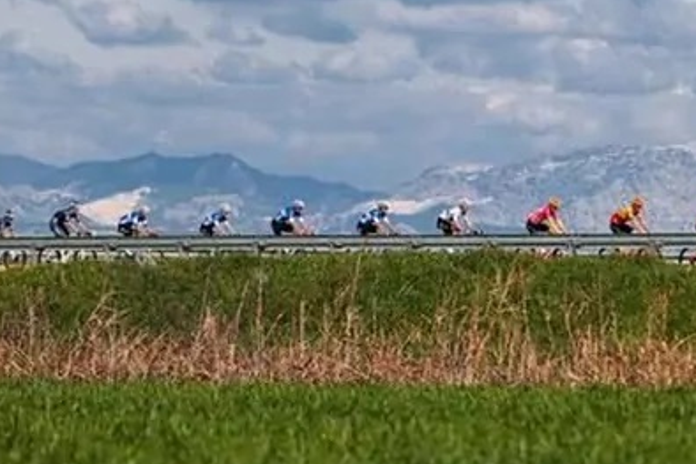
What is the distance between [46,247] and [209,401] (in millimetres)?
38404

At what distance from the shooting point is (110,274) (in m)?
56.3

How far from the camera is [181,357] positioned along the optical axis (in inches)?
1585

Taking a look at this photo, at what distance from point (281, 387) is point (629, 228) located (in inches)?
1302

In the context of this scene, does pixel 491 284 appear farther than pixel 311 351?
Yes

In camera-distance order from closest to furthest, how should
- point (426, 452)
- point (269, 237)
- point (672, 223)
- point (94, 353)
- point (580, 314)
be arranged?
point (426, 452)
point (94, 353)
point (580, 314)
point (269, 237)
point (672, 223)

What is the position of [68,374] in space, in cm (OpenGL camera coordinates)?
(-386, -197, -3927)

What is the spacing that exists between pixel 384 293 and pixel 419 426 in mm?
29719

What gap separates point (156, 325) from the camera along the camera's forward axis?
53.5m

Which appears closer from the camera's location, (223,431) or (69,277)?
(223,431)

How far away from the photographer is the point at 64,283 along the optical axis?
5639cm

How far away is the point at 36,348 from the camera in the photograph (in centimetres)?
4239

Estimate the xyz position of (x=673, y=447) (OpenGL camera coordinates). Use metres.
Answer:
(2.52, -1.67, -22.01)

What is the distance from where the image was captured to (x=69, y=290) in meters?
56.0

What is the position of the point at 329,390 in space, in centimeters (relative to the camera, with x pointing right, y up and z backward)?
(-21, -180, -3220)

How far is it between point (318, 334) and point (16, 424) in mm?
23759

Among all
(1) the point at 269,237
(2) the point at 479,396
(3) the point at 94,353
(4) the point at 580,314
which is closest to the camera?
(2) the point at 479,396

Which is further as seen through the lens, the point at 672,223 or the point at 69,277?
the point at 672,223

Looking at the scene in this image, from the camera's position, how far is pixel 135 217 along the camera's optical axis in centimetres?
7555

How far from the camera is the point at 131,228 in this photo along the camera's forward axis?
74371mm

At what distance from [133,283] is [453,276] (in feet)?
20.6

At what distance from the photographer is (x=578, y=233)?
63.7 m

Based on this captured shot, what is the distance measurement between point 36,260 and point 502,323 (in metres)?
21.6
